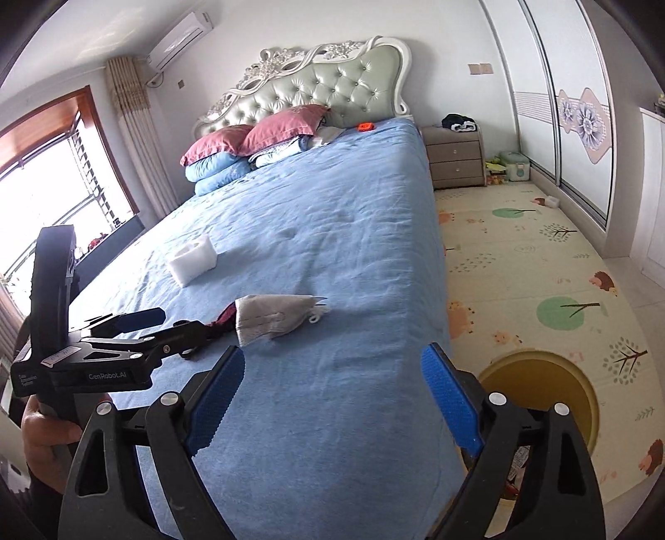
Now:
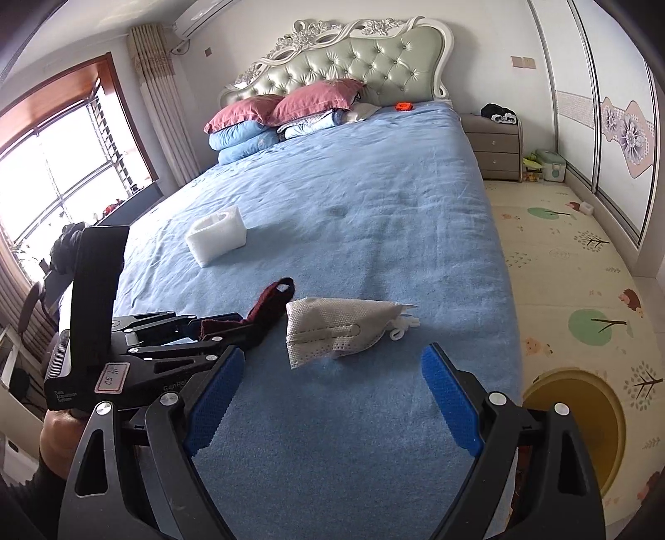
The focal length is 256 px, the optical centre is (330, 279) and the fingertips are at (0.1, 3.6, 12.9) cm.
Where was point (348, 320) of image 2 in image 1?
[276, 309]
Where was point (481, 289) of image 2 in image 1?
[388, 279]
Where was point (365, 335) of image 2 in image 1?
[289, 320]
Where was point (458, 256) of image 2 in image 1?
[375, 256]
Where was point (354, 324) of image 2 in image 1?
[279, 312]
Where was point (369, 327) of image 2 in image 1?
[291, 314]
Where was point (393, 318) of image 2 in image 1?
[311, 307]
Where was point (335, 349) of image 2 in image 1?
[269, 331]
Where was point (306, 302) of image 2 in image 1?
[248, 298]
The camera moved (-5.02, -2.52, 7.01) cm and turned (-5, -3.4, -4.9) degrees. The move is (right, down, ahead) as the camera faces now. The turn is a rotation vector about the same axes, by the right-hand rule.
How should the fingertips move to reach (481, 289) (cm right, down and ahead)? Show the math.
In image 1: (388, 279)
Lens distortion: too large to triangulate
Depth by eye ≈ 18.9 cm
Right of the camera ≈ 12.7 cm
Down from the camera ≈ 0.9 cm
From the fingertips = (right, down, depth) − fingertips = (12.7, 0.9, 18.9) − (0.1, 3.6, 12.9) = (12.6, -2.7, 6.0) cm
Between the fingers? no
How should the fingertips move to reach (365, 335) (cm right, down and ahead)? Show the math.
In image 1: (289, 320)
Lens distortion: small
With the camera's turn undone = (289, 320) rotated by (5, 3.4, 4.9) degrees = (302, 294)
Shift in x = 302 − 365 = -63 px
Pixels from centre = 302 − 330 = -28 px
Depth = (focal length × move right − pixels from centre × move ahead) / shift = (256 × (-5.02) − (-28) × 7.01) / (-63) = (-1285.12 − (-196.28)) / (-63) = -1088.84 / (-63) = 17.3 cm
Right of the camera = (x − centre x) × depth / focal length = (365 − 330) × 17.3 / 256 = 2.4 cm
Down from the camera = (y − centre y) × depth / focal length = (335 − 279) × 17.3 / 256 = 3.8 cm
From the fingertips = (right, down, depth) − fingertips = (2.4, 3.8, 17.3) − (0.1, 3.6, 12.9) = (2.3, 0.2, 4.4) cm
Between the fingers? no
